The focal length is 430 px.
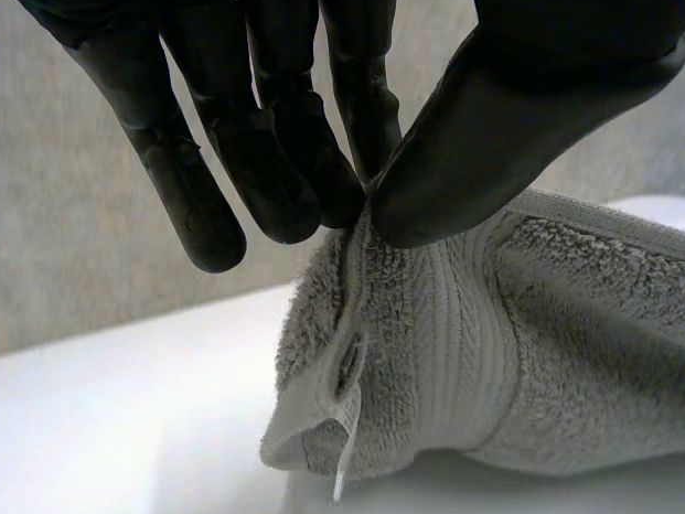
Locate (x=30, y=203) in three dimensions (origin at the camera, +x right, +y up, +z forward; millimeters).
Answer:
(-394, 67, 544)

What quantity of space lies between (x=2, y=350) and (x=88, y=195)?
23.9 cm

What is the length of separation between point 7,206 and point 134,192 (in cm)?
14.7

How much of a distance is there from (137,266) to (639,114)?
0.915 meters

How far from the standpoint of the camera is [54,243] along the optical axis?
563 millimetres

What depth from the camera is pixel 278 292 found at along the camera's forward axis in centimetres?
64.5

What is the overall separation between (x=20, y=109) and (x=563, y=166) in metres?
0.831

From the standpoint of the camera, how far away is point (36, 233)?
1.817ft

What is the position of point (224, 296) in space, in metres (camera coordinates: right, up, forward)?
(-0.177, -0.059, 0.650)

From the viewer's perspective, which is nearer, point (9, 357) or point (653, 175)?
point (9, 357)

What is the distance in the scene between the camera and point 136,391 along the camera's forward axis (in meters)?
0.434

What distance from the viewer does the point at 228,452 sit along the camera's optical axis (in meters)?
0.327

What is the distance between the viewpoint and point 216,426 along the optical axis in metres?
0.361

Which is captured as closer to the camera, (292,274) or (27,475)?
(27,475)

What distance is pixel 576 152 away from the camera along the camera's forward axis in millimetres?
787

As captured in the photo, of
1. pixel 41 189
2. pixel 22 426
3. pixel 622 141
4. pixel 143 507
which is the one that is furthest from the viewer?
pixel 622 141

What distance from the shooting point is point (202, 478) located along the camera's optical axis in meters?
0.304

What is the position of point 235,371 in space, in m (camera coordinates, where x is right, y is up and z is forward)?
(-0.110, -0.118, 0.445)

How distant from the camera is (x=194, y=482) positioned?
0.301 m

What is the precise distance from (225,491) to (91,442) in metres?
0.152

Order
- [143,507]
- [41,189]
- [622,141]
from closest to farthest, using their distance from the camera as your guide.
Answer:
[143,507] → [41,189] → [622,141]

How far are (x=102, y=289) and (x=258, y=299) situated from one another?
213mm

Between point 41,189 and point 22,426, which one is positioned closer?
point 22,426
